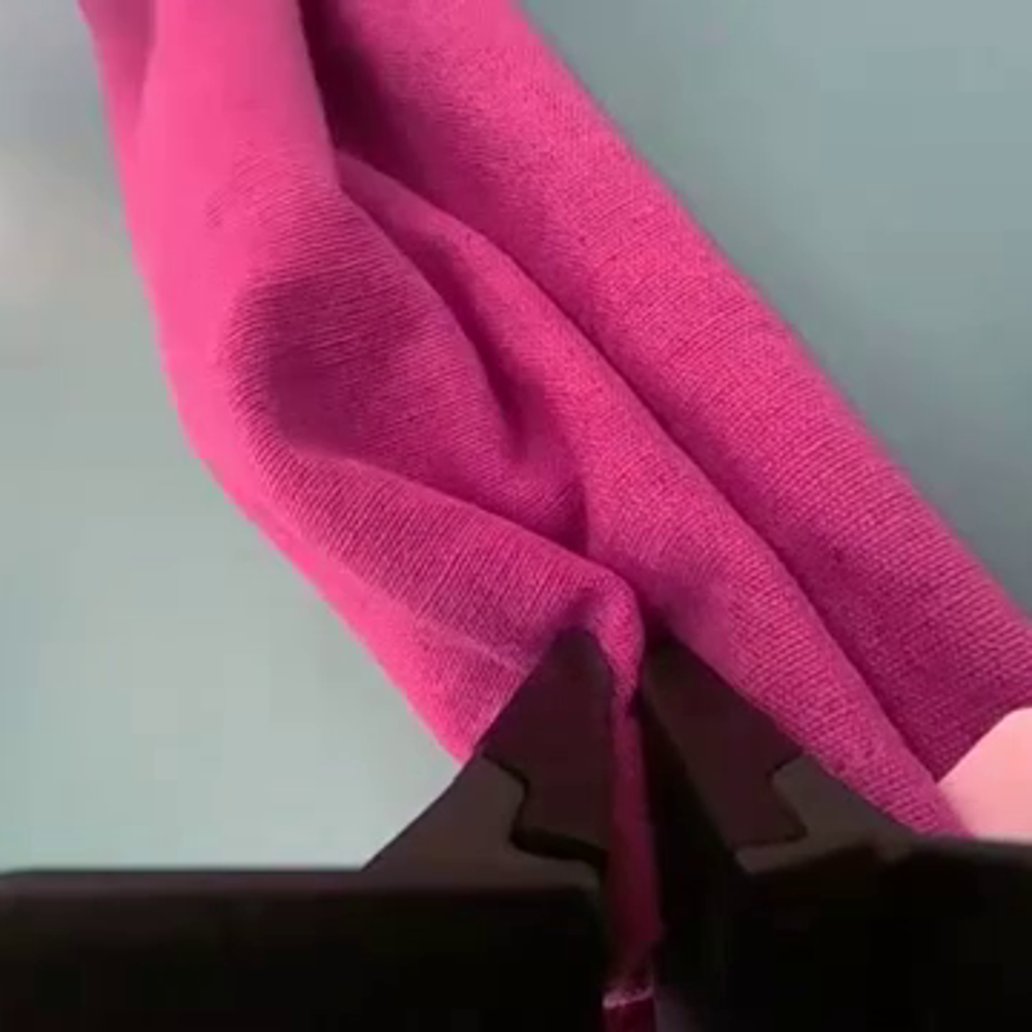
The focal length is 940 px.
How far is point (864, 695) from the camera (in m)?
0.10
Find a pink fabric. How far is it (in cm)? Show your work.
Position in the image: (514, 417)
Opposite edges: (331, 603), (726, 266)
Size in pixels = √((726 − 331)² + (603 − 266)²) = 519 px
Real size ≈ 7.1 cm
Distance from the camera = focal length × real size / size in pixels = 940 × 7.1 / 519 = 12.9 cm
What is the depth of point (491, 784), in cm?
6.9
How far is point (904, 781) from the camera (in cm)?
10.0
